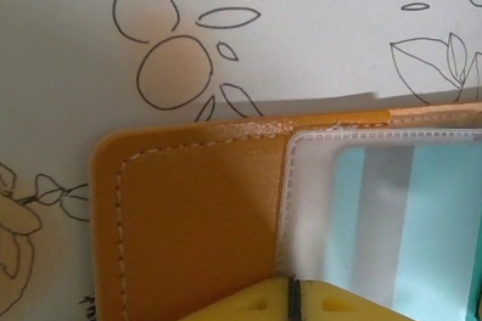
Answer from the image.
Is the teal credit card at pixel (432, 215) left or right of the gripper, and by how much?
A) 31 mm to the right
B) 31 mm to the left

A

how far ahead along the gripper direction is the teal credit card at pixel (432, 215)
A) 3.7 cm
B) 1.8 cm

B

